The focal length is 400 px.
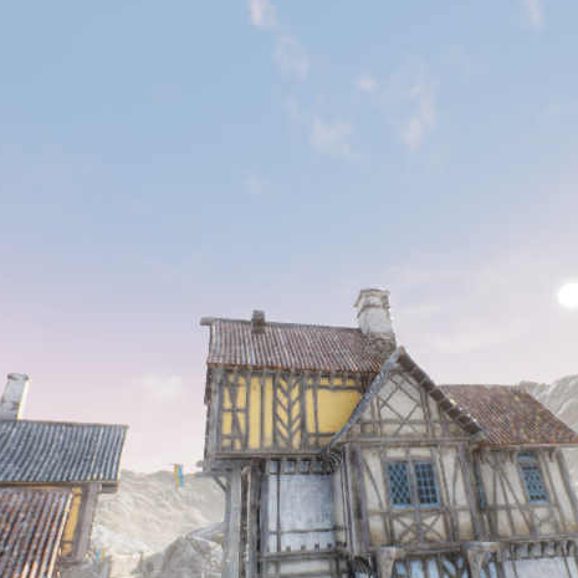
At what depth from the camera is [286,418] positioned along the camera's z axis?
1371cm

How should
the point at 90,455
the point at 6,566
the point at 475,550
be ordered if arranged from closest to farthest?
the point at 475,550 → the point at 6,566 → the point at 90,455

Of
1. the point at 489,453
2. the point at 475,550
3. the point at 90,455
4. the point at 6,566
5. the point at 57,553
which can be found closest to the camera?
the point at 475,550

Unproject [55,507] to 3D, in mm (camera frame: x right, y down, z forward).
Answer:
(-8142, 7824, 13724)

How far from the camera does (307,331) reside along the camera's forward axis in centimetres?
1782

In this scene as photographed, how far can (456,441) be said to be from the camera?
484 inches

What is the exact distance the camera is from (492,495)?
41.5 ft

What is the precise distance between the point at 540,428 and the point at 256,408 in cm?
1085

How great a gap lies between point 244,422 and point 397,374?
553 centimetres

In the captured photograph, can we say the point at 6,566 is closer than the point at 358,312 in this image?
Yes

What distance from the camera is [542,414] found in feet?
50.3

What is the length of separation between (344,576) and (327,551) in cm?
92

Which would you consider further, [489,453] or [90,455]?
[90,455]

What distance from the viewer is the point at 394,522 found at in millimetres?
10828

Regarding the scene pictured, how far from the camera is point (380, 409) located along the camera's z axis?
12.7m

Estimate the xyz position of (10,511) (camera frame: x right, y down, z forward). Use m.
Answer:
(-9.26, 7.59, 13.17)

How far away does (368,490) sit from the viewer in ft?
36.9

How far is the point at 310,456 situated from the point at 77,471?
37.1ft

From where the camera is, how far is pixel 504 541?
11843mm

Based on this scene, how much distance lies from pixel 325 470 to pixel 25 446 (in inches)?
556

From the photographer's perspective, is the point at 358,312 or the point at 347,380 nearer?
the point at 347,380

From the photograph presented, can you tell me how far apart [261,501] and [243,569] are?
3634mm

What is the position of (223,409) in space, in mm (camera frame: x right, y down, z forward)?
(-2213, 4284, 13405)
